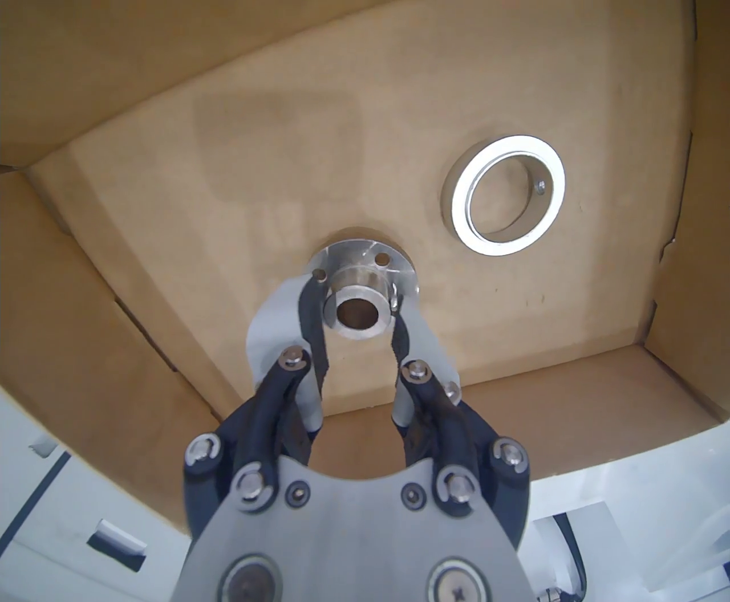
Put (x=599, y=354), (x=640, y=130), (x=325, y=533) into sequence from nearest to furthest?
(x=325, y=533) < (x=640, y=130) < (x=599, y=354)

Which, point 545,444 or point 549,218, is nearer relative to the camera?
point 549,218

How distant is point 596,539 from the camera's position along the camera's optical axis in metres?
0.346

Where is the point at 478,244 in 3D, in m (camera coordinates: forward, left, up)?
(0.124, -0.056, 0.027)

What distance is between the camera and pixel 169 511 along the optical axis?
0.145 meters

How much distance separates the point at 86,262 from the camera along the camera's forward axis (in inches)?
5.24

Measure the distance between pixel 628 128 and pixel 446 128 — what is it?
0.276 feet

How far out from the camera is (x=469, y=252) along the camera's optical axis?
0.456 feet

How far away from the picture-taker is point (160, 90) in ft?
0.328

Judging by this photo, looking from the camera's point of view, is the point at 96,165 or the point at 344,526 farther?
the point at 96,165

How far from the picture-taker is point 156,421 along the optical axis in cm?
15.1

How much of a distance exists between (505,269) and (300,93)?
5.00 inches

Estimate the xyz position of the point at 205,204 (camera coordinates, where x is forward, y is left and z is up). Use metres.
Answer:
(0.125, 0.070, 0.047)

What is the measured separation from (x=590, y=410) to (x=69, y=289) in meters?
0.285

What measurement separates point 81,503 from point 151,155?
59.7cm

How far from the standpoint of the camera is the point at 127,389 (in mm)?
140

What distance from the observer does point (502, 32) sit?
0.095 metres

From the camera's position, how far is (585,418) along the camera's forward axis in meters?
0.149

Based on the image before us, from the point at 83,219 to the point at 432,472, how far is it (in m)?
0.183

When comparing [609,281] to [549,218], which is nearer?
[549,218]

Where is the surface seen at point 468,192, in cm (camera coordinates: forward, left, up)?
(11.2, -4.7, 4.6)

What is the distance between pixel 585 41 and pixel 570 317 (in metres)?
0.135

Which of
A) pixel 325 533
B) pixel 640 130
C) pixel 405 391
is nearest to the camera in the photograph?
pixel 325 533
